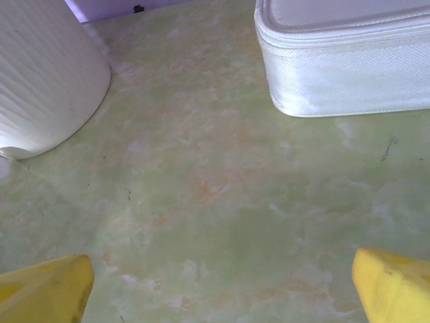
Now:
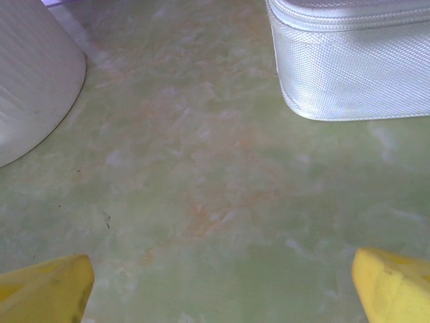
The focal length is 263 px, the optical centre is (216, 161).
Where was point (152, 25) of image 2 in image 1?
[167, 42]
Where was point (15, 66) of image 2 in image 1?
[59, 72]
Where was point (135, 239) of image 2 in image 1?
[151, 207]
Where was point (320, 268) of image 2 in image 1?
[293, 223]
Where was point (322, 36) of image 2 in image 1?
[292, 51]
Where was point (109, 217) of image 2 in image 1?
[129, 192]
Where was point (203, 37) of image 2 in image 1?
[209, 52]
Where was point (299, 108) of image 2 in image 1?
[283, 107]
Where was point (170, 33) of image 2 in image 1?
[182, 49]
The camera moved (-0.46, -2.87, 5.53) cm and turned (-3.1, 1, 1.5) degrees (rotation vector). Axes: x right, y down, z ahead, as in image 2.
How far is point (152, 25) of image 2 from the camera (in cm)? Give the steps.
In image 1: (167, 42)
Lens distortion: small
Without the rotation = (167, 42) rotated by (3.1, -1, -1.5) degrees = (157, 25)
Parallax in x = 157 - 152 = 5 px, too small to triangulate
Depth by eye ≈ 34.5 cm
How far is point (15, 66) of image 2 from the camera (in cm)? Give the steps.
In image 1: (59, 72)
Lens distortion: small
Without the rotation = (59, 72) rotated by (3.1, -1, -1.5) degrees = (47, 59)
Parallax in x = 47 - 15 = 32 px
Pixels from centre = 47 - 216 = -169 px
Depth = (focal length * move right - pixels from centre * move ahead) / parallax = (263 * (-0.46) - (-169) * 5.53) / 32 = (-120.98 - (-934.57)) / 32 = 813.59 / 32 = 25.4 cm
